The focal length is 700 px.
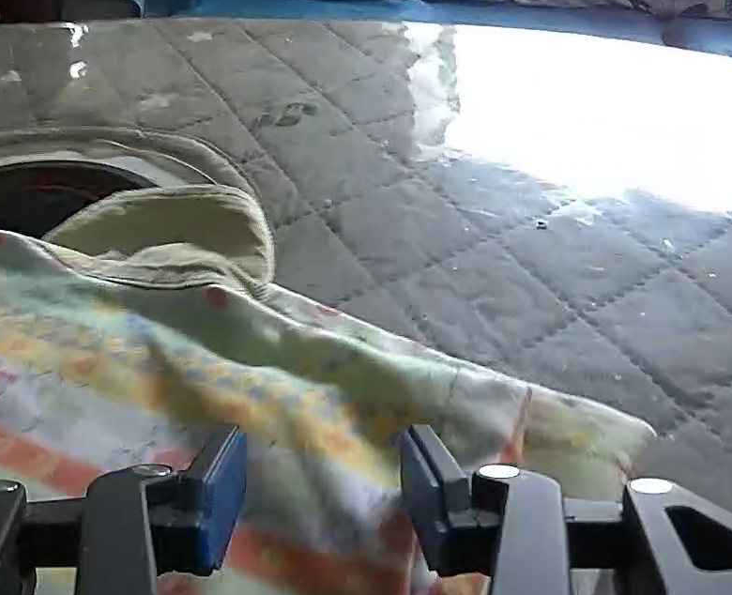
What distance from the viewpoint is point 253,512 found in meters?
0.161

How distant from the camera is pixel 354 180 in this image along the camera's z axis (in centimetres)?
31.1

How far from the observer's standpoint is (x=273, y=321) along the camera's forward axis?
0.215m

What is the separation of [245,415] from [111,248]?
12.4 cm

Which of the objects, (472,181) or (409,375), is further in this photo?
(472,181)

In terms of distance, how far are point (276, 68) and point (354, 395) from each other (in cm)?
29.0

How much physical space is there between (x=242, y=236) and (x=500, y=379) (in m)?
0.118

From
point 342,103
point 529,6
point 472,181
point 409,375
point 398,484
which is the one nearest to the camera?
point 398,484

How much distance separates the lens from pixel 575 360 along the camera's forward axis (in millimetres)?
222

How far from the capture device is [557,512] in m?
0.085

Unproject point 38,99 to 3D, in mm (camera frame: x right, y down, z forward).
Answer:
(-218, -132, 416)

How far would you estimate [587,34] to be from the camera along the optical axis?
4.385ft

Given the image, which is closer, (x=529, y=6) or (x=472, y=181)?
(x=472, y=181)

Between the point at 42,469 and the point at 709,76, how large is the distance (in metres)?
0.433

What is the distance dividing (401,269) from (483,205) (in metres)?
0.056

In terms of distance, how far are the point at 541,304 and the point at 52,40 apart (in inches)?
18.39

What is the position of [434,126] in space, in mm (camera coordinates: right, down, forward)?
(36, -88, 351)

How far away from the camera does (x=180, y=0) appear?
1.468 metres

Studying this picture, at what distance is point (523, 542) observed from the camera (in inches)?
3.08

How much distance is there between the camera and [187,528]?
89 mm

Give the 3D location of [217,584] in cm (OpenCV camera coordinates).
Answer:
(-3.4, 6.8, 15.2)

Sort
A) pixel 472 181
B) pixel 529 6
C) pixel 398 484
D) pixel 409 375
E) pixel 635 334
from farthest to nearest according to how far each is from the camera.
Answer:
1. pixel 529 6
2. pixel 472 181
3. pixel 635 334
4. pixel 409 375
5. pixel 398 484

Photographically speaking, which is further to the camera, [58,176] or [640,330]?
[58,176]
